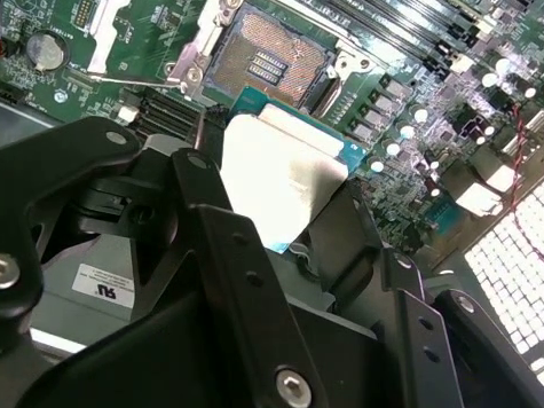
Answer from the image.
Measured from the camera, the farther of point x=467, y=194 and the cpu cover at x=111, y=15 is point x=467, y=194.
